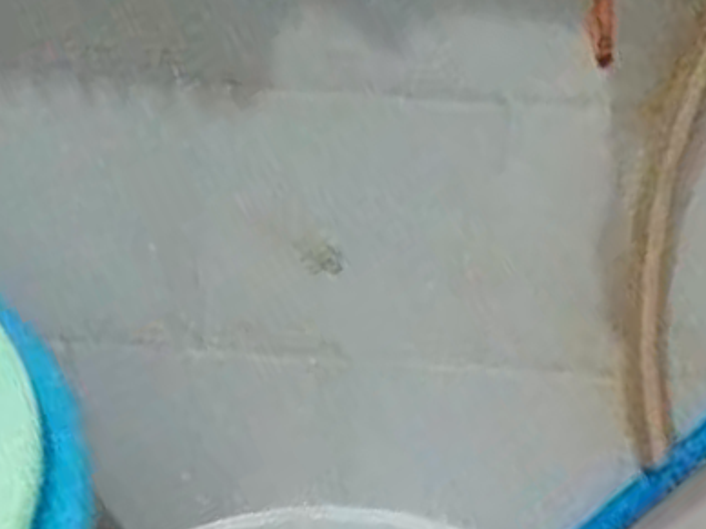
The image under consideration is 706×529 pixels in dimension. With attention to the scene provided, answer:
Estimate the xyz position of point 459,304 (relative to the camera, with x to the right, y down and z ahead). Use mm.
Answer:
(55, 21, 677)

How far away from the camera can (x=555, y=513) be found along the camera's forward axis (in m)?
0.72

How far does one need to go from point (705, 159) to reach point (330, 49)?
19.0cm

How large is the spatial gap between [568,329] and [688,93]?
14.6cm

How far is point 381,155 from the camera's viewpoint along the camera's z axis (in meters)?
0.65

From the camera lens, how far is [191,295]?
66.4 cm

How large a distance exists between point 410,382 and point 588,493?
116 millimetres

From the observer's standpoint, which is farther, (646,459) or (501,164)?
(646,459)

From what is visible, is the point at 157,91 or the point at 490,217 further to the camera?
the point at 490,217

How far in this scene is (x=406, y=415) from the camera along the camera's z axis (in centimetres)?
70.0

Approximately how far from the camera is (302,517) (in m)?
0.71

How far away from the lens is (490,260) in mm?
668

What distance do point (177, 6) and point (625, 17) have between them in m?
0.25

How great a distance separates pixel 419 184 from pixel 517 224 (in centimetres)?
5.4

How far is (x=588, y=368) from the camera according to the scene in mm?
690

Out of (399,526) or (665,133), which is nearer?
(665,133)

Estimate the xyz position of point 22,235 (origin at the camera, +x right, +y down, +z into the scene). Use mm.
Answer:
(-167, -15, 661)

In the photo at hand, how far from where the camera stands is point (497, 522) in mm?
720

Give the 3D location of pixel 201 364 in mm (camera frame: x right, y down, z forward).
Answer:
(-79, 52, 681)

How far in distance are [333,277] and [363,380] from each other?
6.2 centimetres

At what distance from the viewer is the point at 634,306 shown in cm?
66.8
